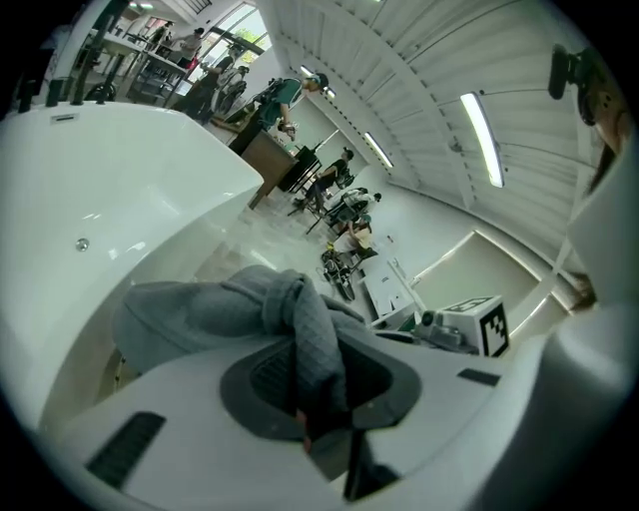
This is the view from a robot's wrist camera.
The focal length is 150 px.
The spot at (431, 206) — depth in cm? Number only.
=> 292
The spot at (370, 120) — depth in cm? Number only.
=> 280
The spot at (234, 194) — depth in cm? Number only.
=> 46
The spot at (411, 140) — depth in cm? Number only.
=> 236
The spot at (249, 209) — depth in cm? Number only.
=> 157
The spot at (300, 216) — depth in cm? Number only.
=> 276
